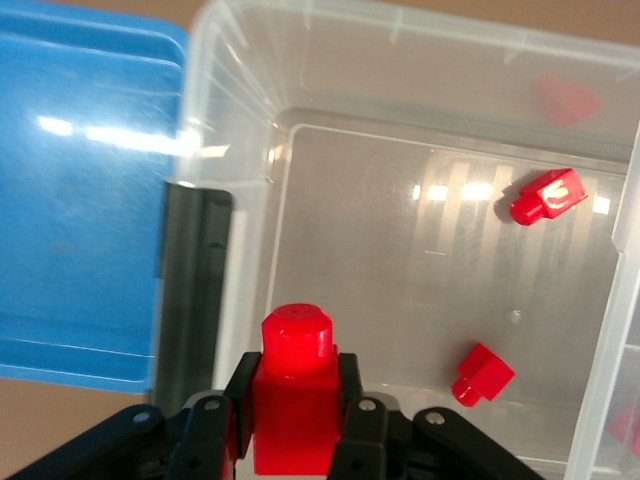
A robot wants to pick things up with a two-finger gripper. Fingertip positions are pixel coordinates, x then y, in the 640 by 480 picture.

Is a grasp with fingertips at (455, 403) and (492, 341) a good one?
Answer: Yes

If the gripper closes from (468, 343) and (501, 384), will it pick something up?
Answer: Yes

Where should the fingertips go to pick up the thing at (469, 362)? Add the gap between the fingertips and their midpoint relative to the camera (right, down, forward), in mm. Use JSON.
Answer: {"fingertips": [[443, 404], [510, 347]], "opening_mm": 88, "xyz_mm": [154, 132, 386]}

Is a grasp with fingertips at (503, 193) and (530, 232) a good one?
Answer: Yes

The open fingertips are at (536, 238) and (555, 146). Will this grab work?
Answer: No

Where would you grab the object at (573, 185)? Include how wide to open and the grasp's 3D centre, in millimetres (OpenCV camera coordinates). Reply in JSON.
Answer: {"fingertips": [[495, 213], [581, 177]], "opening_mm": 86, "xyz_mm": [202, -46, 361]}

